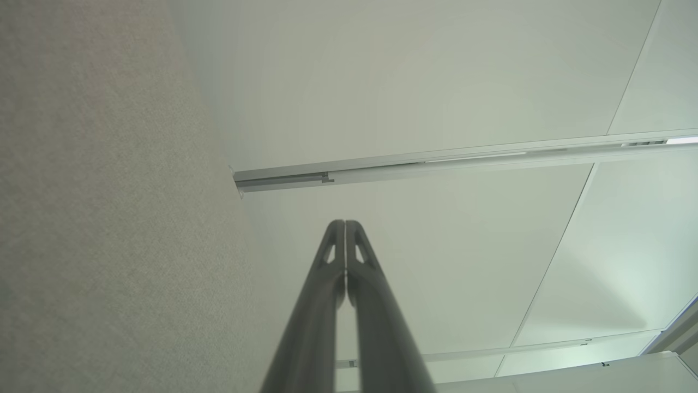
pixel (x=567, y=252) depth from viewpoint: 876 mm.
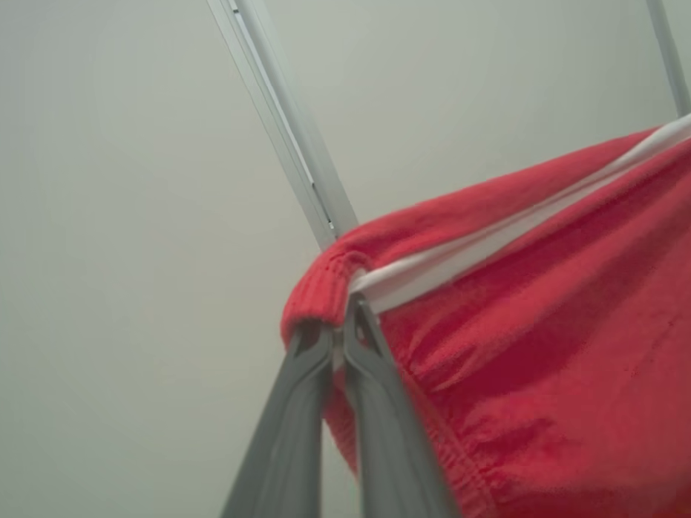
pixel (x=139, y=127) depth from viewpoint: 438 mm.
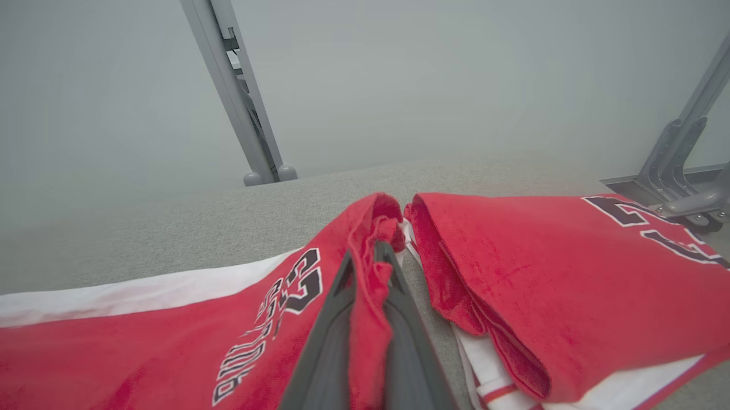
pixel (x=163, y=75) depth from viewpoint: 486 mm.
